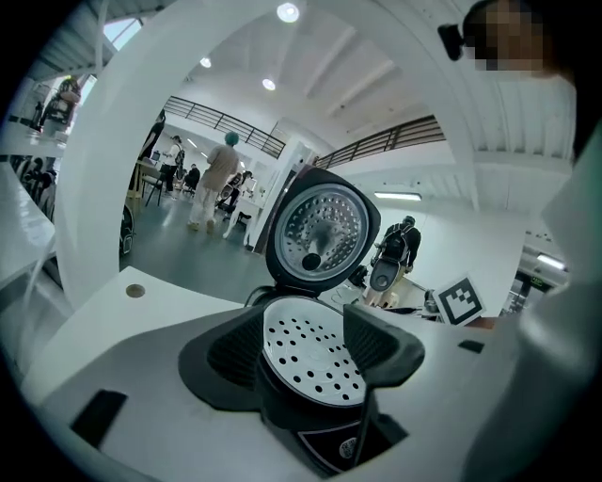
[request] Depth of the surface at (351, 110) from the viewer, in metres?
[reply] 3.890
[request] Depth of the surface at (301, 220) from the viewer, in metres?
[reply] 0.286
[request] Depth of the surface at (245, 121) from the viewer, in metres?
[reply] 4.309
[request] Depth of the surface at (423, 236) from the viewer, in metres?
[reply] 2.383
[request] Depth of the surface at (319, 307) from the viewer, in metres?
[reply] 0.317
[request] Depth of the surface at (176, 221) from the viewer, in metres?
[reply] 1.947
